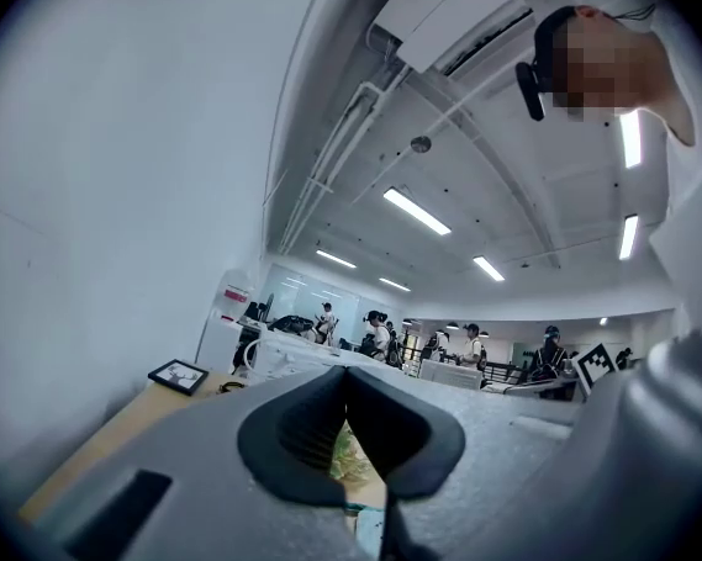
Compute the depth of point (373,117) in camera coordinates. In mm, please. roughly 1318mm
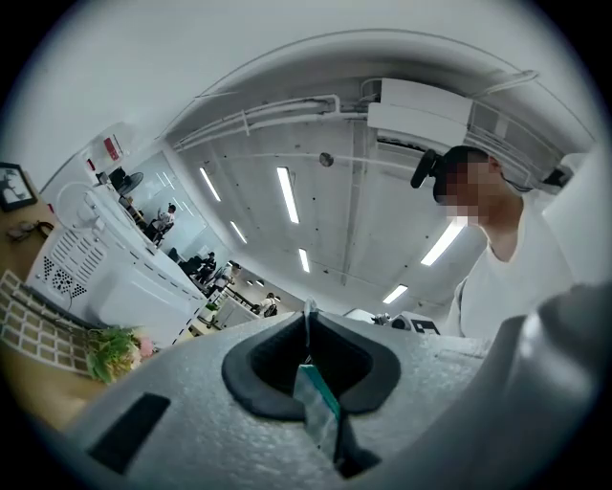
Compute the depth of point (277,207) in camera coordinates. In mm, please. roughly 4326mm
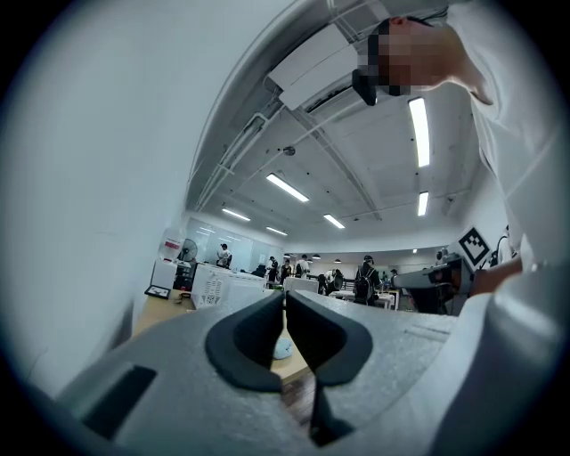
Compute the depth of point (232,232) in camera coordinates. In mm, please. roughly 5403mm
